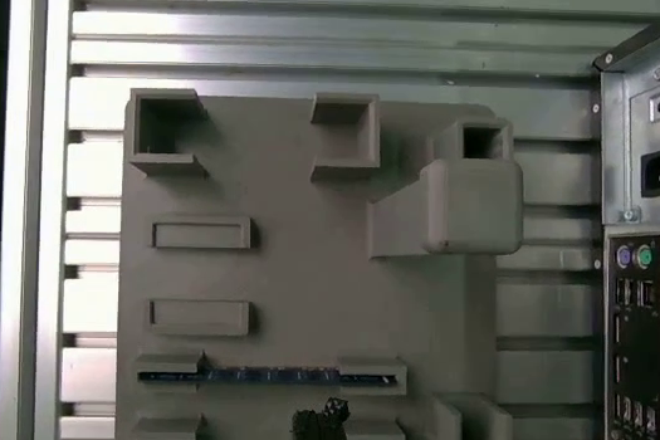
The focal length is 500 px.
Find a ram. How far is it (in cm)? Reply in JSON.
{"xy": [263, 374], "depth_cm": 26.9}
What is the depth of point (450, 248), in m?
0.149
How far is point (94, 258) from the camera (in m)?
0.290
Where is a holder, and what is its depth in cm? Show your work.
Pixel: (301, 269)
Opposite edges: (119, 271), (495, 286)
Apparent size = sqrt((495 - 119)^2 + (286 - 271)^2) = 376 px
Real size ≈ 21.7 cm
Depth = focal length * real size / apparent size = 500 * 21.7 / 376 = 28.9 cm
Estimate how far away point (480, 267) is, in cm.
29.0
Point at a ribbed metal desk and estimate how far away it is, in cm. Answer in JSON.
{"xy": [324, 19], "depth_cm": 29.9}
